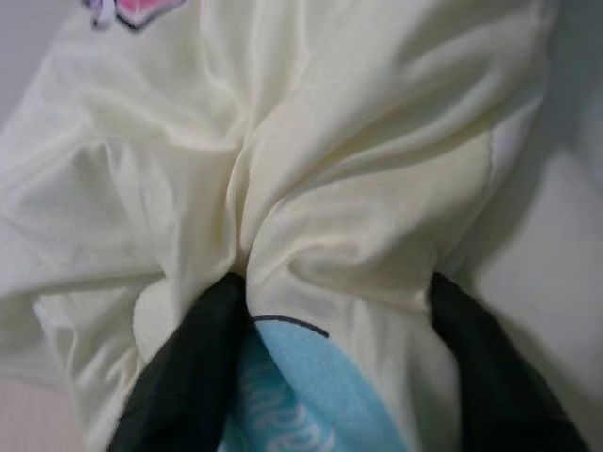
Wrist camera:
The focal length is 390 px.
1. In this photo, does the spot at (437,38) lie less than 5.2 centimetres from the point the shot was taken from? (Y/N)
N
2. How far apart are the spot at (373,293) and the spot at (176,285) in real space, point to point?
4.7 centimetres
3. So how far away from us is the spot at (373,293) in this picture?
7.8 centimetres
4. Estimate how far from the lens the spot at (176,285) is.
9.3 centimetres
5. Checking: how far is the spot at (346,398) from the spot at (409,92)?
5.8 centimetres
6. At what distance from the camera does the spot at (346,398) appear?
6.8 centimetres
